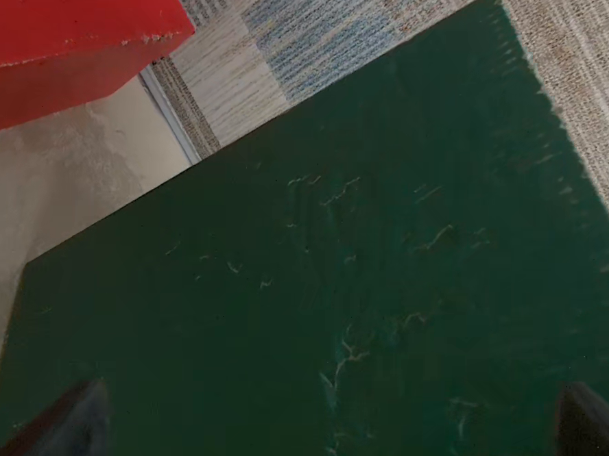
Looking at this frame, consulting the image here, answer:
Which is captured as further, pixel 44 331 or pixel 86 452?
pixel 44 331

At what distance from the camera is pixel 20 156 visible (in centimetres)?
35.0

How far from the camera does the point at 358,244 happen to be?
6.74 inches

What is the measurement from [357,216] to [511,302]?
0.062 metres

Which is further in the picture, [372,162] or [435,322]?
[372,162]

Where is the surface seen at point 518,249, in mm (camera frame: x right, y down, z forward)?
(65, 6, 137)

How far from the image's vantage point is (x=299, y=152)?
0.655 ft

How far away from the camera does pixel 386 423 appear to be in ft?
0.490

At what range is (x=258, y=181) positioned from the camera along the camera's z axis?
0.689 ft

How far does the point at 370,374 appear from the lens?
0.512ft

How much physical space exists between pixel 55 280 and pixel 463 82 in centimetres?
25.6

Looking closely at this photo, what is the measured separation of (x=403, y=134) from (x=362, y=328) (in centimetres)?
6.8

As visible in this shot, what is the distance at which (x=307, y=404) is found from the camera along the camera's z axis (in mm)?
167

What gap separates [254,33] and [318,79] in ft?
0.294

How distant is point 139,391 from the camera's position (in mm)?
217

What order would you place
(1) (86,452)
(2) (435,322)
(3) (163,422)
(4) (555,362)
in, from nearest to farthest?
(1) (86,452) → (4) (555,362) → (2) (435,322) → (3) (163,422)

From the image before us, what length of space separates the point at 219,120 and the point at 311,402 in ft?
1.490

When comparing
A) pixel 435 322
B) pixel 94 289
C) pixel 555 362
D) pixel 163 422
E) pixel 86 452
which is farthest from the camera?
pixel 94 289

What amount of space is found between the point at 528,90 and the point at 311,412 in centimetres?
12.5

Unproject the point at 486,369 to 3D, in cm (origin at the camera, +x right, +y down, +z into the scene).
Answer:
(5.2, 3.7, 13.6)

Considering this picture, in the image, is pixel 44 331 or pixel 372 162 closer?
pixel 372 162

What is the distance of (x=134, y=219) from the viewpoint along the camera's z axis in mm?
261

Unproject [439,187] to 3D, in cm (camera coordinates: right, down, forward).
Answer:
(4.7, -1.4, 15.8)
